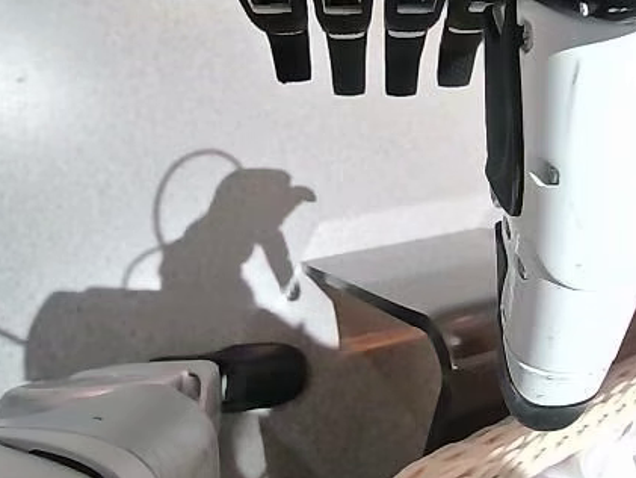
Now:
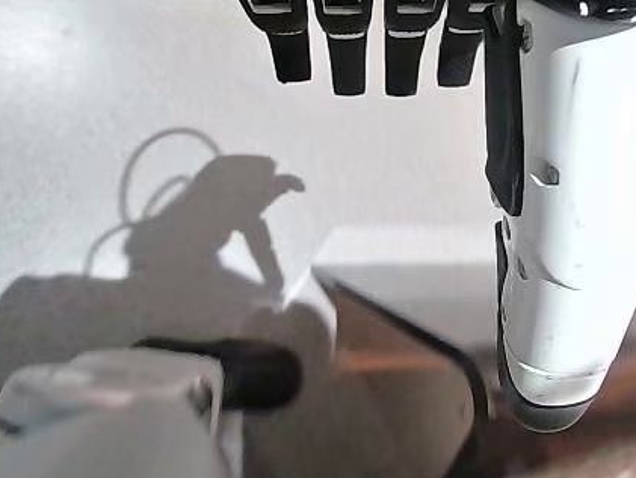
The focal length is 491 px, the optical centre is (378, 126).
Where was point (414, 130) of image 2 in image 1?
[381, 117]
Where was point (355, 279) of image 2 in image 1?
[346, 267]
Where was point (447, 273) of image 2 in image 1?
[434, 248]
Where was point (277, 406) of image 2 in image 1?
[290, 399]
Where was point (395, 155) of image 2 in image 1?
[365, 144]
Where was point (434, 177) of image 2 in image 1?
[407, 159]
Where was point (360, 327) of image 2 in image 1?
[358, 314]
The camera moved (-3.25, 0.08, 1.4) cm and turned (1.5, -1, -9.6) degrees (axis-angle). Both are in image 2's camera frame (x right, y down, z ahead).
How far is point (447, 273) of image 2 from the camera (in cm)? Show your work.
In image 1: (434, 248)
Lens distortion: small
Corrected for the turn = (434, 248) rotated by (-1.5, 1, 9.6) degrees = (421, 270)
Shift in x = 421 − 447 = -26 px
Pixels from centre = 421 − 378 = 43 px
Depth = (focal length × move right − pixels from centre × move ahead) ÷ shift = (491 × (-3.25) − 43 × 1.4) ÷ (-26) = (-1595.75 − 60.2) ÷ (-26) = -1655.95 ÷ (-26) = 63.7 cm
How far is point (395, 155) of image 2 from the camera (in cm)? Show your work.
In image 1: (365, 144)
Lens distortion: small
Corrected for the turn = (365, 144) rotated by (-1.5, 1, 9.6) degrees = (370, 155)
Shift in x = 370 − 395 = -25 px
Pixels from centre = 370 − 378 = -8 px
Depth = (focal length × move right − pixels from centre × move ahead) ÷ shift = (491 × (-3.25) − (-8) × 1.4) ÷ (-25) = (-1595.75 − (-11.2)) ÷ (-25) = -1584.55 ÷ (-25) = 63.4 cm
